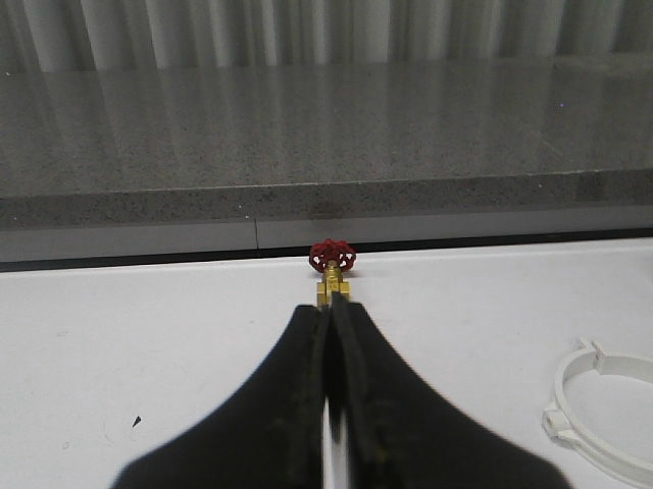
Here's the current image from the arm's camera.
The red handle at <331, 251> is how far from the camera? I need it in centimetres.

54.5 cm

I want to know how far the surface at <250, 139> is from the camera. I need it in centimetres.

69.0 cm

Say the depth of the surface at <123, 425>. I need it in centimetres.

39.5 cm

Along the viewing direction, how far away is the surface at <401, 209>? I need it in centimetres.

57.6 cm

